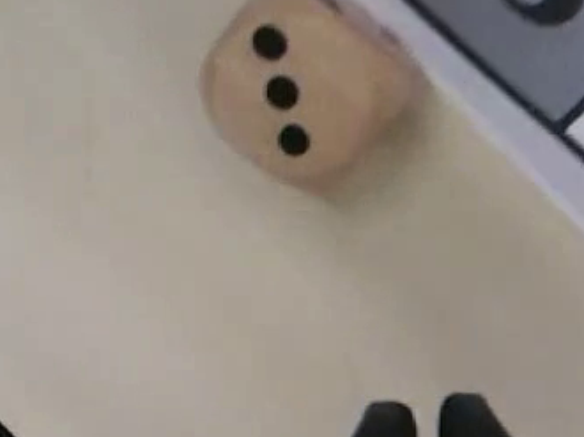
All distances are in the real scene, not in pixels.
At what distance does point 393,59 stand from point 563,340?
69 mm

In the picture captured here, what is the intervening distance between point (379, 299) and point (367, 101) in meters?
0.051

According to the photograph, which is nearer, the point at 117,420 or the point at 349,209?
the point at 349,209

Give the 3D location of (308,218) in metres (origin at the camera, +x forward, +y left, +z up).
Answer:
(0.178, -0.003, 0.000)

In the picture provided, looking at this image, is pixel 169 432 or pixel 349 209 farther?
pixel 169 432

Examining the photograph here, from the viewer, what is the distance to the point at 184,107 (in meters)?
0.178

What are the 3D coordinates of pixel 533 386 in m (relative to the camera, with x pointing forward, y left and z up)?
(0.176, -0.050, -0.035)

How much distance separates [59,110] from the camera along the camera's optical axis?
18.4cm

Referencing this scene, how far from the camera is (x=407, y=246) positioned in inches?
6.88

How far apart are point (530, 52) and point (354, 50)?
0.129ft

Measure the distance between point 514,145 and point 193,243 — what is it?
0.225 feet

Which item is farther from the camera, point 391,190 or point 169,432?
point 169,432

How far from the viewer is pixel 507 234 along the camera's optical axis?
0.169 metres

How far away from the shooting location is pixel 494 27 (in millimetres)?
161

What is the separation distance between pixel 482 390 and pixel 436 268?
28mm

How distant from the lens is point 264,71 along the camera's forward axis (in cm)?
14.5

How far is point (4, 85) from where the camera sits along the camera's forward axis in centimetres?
18.5

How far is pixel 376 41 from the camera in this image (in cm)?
14.7

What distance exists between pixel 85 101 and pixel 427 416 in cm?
9.6

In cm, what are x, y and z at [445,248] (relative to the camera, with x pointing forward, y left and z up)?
(17.3, -3.1, -0.6)

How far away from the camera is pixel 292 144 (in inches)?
5.80
